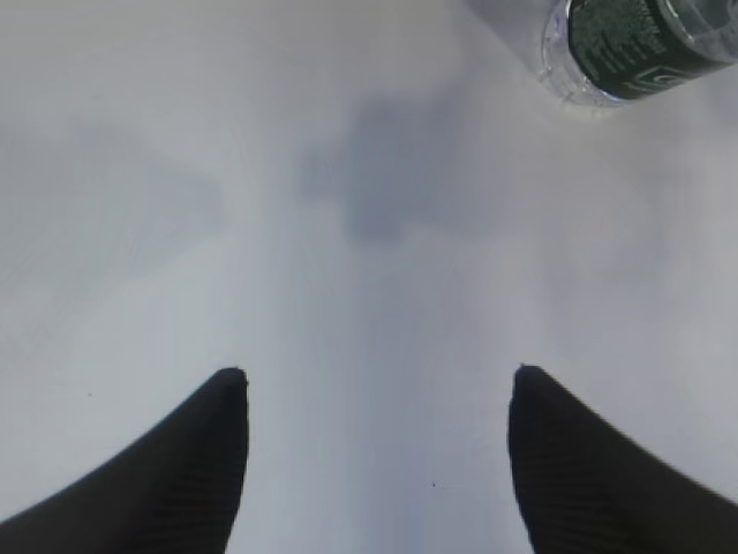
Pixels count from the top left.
Q: How far back from the lens is the spot at (313, 254)?
A. 26.7 centimetres B. 16.5 centimetres C. 10.2 centimetres
A: A. 26.7 centimetres
Q: Can you tell how much farther the camera is from the spot at (706, 453) than from the spot at (44, 440)?
A. 8.1 centimetres B. 2.0 centimetres C. 5.1 centimetres D. 3.2 centimetres
A: C. 5.1 centimetres
Q: Could you estimate how far the spot at (120, 441) is from the camera?
A. 25.3 centimetres B. 67.0 centimetres C. 41.2 centimetres
A: A. 25.3 centimetres
Q: Depth of the spot at (392, 215) from the viewer?
A. 12.6 centimetres B. 27.3 centimetres C. 18.5 centimetres D. 40.3 centimetres
A: B. 27.3 centimetres
Q: The spot at (271, 166) is how far from the camera?
A. 14.6 centimetres B. 8.1 centimetres C. 26.4 centimetres
A: C. 26.4 centimetres
